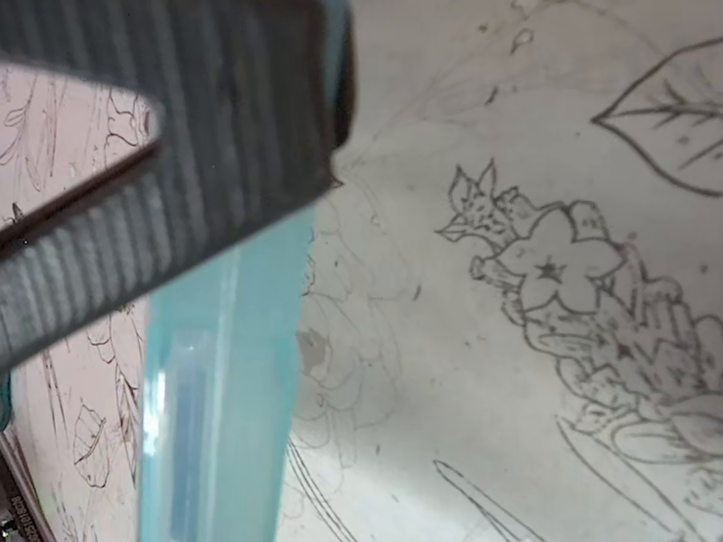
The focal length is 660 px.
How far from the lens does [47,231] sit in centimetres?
5.3

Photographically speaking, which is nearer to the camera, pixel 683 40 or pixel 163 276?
pixel 163 276

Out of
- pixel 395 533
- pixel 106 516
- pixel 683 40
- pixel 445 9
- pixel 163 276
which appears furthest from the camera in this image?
pixel 106 516

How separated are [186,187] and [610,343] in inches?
3.81

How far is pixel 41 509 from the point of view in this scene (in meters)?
0.388

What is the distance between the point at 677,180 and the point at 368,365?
0.255ft

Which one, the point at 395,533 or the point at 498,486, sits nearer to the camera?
the point at 498,486

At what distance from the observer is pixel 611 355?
5.13 inches

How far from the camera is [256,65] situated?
52 mm

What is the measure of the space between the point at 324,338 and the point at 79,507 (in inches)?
9.34

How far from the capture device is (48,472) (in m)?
0.371

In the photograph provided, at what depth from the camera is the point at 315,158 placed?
0.056 m

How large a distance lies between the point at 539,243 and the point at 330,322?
0.062 meters

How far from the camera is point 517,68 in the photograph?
0.137 m

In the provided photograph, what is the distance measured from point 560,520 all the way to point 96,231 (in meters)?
0.115

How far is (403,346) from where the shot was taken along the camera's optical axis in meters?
0.162

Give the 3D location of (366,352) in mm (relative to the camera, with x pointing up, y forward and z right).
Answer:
(-19, 172, -1)

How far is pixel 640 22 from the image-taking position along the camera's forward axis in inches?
4.80

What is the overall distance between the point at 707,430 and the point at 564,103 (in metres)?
0.056

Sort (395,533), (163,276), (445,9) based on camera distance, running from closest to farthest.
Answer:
(163,276)
(445,9)
(395,533)

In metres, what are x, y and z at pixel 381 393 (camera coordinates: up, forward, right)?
(-0.028, 0.169, 0.003)

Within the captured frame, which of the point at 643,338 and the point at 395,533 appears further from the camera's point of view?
the point at 395,533

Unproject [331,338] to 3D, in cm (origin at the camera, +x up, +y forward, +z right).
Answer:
(-1.7, 17.9, -1.0)
